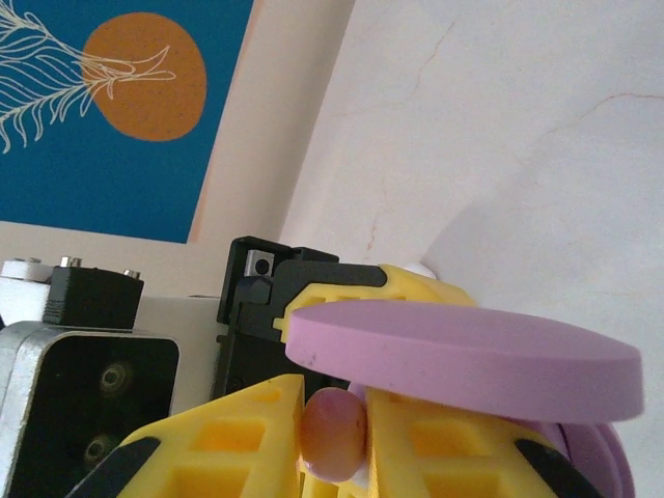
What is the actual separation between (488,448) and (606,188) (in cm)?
35.7

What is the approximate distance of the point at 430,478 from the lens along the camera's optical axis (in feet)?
0.183

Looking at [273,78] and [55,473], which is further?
[273,78]

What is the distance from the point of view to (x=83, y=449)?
3.84 inches

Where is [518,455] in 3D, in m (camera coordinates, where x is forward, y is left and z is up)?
(0.059, -0.028, -0.030)

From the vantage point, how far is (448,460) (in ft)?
0.191

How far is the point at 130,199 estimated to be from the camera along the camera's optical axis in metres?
0.586

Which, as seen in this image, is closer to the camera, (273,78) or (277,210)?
(273,78)

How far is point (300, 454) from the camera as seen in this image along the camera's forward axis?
82 mm

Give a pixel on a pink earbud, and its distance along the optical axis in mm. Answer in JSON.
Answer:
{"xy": [335, 427], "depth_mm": 81}

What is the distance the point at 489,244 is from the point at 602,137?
13.3 cm

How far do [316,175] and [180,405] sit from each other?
521 millimetres

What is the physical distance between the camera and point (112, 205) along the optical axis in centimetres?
57.5

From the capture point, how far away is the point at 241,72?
61.3 cm

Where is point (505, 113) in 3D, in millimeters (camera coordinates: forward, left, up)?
(414, -181, 137)

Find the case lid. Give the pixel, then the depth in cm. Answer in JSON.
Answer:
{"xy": [457, 358], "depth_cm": 5.3}

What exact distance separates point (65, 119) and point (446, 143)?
47.1 centimetres

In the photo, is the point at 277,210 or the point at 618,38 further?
the point at 277,210

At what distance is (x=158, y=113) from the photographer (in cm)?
56.7
